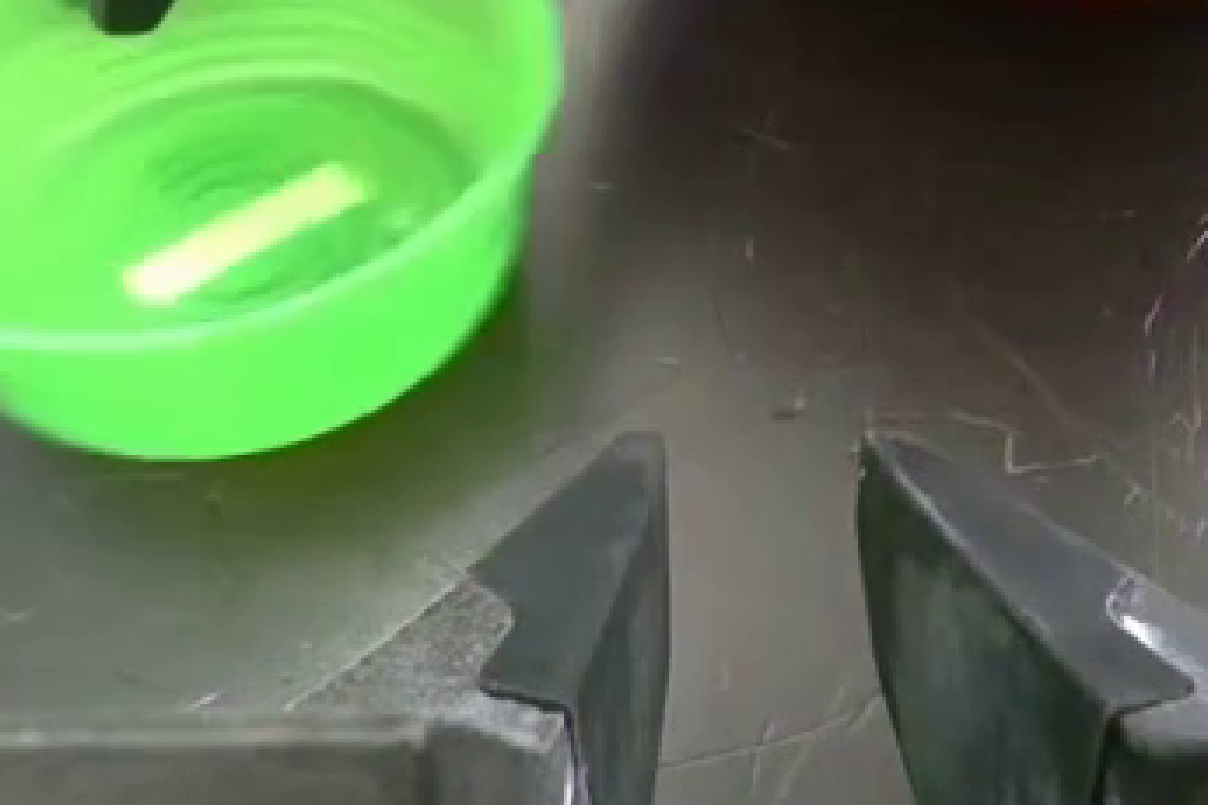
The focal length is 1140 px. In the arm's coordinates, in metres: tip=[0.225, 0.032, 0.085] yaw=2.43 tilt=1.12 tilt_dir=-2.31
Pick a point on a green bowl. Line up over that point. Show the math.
Green bowl: pixel (159, 176)
Where the gripper would land: (703, 756)
Error right in the image ≈ -0.101 m
Error up in the image ≈ 0.098 m
Image right, in the arm's axes = (cos(yaw), sin(yaw)) = (cos(2.43), sin(2.43)) = (-0.757, 0.653)
Image up, in the arm's axes = (-sin(yaw), cos(yaw)) = (-0.653, -0.757)
Move = error right × image right + error up × image up = -0.101 × (-0.757, 0.653) + 0.098 × (-0.653, -0.757) = (0.012, -0.140) m
Goal = tip + move = (0.225, 0.032) + (0.012, -0.140) = (0.237, -0.108) m
Length of the move = √(0.012² + (-0.140)²) = 0.141 m
Lined up already (within 0.02 m)? 0.141 ≥ 0.02, so no
